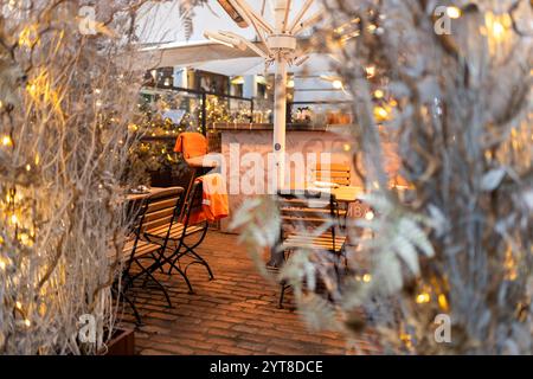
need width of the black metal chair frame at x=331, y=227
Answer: 0.46 meters
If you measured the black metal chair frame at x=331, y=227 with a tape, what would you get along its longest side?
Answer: 0.86 meters
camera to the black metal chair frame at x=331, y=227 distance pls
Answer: 5.07 meters
